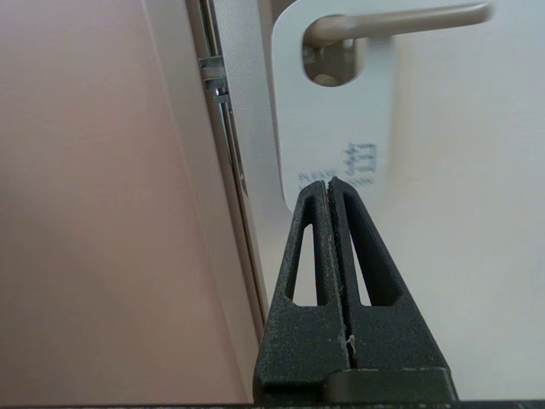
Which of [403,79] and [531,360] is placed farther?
[531,360]

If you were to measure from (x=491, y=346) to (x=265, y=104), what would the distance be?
0.577m

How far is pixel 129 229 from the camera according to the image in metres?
0.425

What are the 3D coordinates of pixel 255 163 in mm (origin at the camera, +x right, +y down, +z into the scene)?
(-17, -43, 390)

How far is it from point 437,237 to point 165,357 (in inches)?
15.86

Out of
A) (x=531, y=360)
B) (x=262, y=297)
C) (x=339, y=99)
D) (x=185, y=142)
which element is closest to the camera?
(x=339, y=99)

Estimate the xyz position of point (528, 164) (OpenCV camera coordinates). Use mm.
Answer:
(340, -53, 469)

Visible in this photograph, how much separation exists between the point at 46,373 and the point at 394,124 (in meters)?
0.519

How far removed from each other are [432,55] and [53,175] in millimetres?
406

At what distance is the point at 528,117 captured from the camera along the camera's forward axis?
43.7 cm

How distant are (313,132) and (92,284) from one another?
313 mm

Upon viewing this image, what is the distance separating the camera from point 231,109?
37.1 cm

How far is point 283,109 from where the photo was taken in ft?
1.072

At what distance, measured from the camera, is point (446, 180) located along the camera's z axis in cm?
44.3

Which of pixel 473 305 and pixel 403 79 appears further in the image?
pixel 473 305

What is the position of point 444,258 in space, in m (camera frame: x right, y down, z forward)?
(0.237, 0.074, 0.492)

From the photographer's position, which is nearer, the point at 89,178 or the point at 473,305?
the point at 89,178

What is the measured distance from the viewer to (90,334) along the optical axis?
466 millimetres

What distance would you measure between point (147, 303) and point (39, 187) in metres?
0.182

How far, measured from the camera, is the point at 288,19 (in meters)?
0.292

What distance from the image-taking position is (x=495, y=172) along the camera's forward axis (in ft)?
1.506

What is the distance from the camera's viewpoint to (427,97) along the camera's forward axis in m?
0.391

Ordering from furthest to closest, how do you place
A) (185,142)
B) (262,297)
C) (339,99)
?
1. (262,297)
2. (185,142)
3. (339,99)
